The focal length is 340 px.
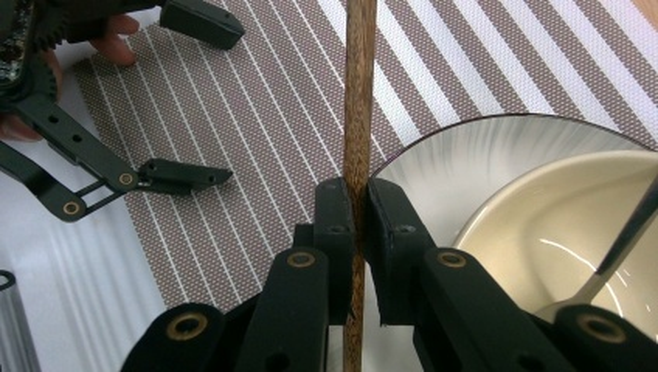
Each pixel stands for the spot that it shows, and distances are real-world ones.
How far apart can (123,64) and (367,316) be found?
199 millimetres

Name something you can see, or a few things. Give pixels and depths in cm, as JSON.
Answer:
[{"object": "single wooden chopstick", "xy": [359, 117], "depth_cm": 8.9}, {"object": "metal utensil handle", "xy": [629, 233], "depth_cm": 10.9}, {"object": "cream inner dish", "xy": [559, 233], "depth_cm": 14.5}]

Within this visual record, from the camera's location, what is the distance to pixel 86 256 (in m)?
0.187

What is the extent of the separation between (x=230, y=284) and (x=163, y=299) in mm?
37

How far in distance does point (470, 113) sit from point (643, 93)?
0.088m

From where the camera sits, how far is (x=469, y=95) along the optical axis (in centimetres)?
18.3

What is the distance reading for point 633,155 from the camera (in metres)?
0.101

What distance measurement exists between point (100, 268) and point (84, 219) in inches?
1.19

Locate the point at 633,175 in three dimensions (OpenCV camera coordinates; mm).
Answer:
(98, -3, 107)

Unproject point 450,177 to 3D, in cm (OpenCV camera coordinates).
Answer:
(6.0, -0.4, 16.5)

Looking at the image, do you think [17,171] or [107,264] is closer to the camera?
[17,171]

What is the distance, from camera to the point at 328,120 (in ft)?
0.618

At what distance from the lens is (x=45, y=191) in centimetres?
12.7

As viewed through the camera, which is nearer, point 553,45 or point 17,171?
point 17,171

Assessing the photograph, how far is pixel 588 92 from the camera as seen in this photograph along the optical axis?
17.8 centimetres

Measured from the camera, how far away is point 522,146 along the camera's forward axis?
158mm

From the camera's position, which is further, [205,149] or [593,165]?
[205,149]

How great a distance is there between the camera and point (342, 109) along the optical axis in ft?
0.618
